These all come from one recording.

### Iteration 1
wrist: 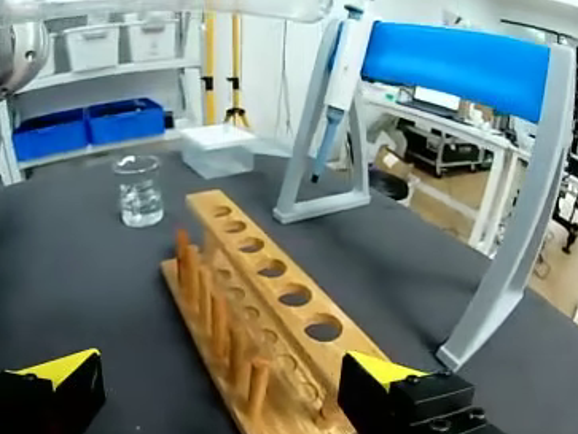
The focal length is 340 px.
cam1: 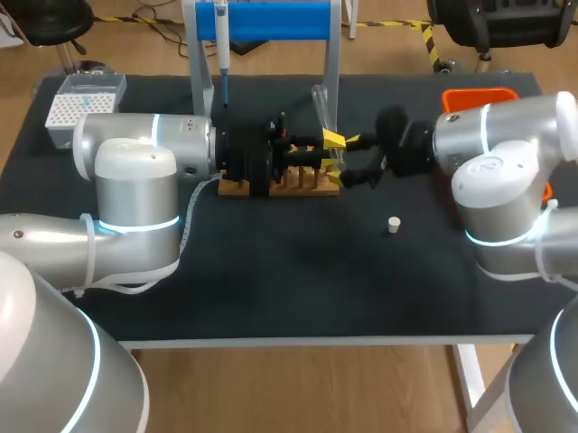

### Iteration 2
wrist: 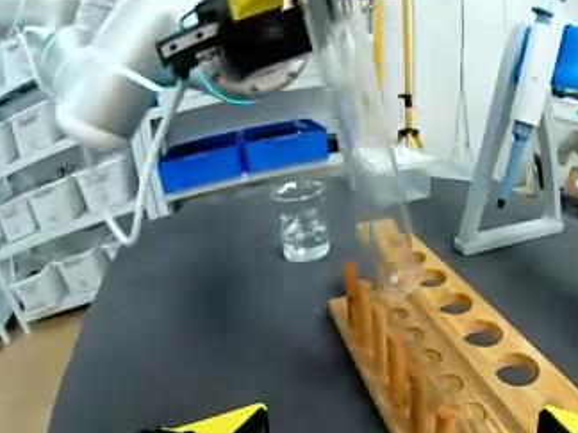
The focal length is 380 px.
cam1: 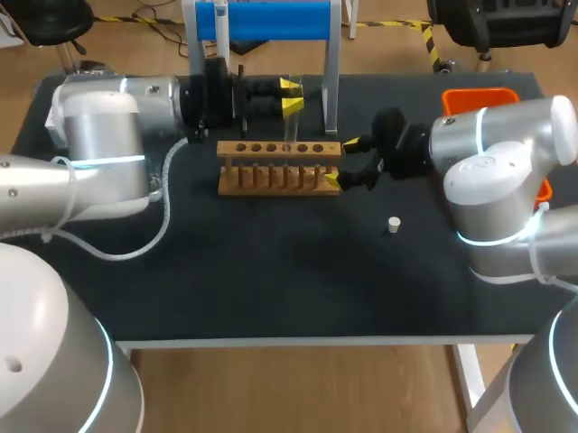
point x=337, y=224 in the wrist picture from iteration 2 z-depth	0.54 metres
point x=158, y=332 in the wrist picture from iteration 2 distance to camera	0.38 metres
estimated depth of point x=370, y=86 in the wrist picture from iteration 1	2.16 metres
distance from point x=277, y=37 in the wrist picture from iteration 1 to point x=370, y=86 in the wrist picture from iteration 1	0.86 metres
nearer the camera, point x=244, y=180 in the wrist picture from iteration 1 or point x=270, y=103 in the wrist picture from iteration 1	point x=244, y=180 in the wrist picture from iteration 1
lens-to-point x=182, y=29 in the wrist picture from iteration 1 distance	1.87 metres
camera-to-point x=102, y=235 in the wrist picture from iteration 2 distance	2.10 metres
